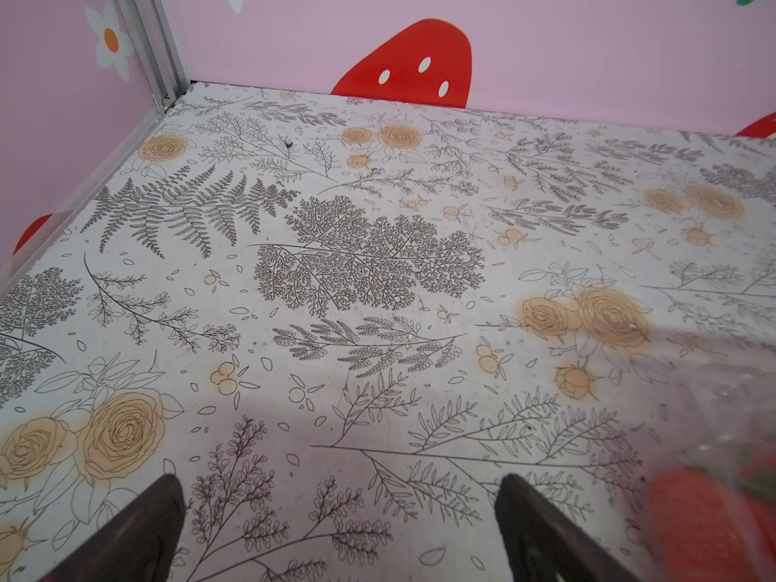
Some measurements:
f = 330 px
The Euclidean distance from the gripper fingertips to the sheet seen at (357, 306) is 0.13 m.
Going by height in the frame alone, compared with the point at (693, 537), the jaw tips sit higher.
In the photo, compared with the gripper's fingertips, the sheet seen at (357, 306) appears higher.
